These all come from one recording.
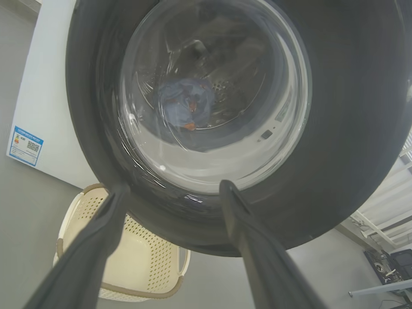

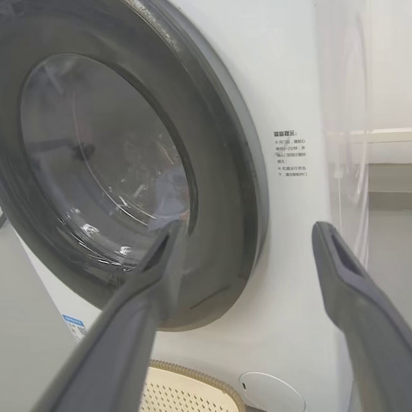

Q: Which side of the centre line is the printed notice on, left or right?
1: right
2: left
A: 1
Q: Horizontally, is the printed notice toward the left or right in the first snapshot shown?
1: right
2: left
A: 2
